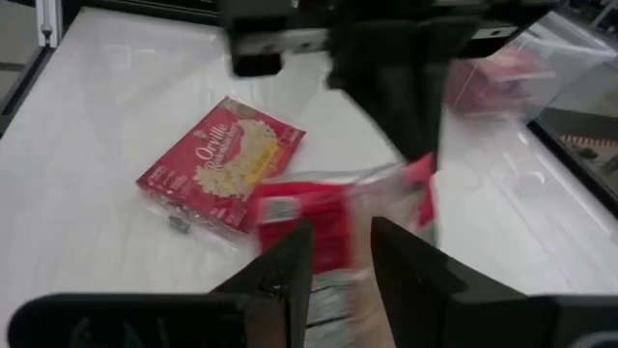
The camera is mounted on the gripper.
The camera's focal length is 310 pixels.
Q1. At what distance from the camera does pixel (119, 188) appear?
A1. 27.1 cm.

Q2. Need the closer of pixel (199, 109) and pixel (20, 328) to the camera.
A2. Pixel (20, 328).

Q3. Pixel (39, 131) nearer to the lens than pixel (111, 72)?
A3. Yes.

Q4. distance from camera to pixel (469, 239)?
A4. 33.6 cm.

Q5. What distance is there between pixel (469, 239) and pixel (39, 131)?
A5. 44.2 cm.

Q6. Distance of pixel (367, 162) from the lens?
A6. 37.7 cm.

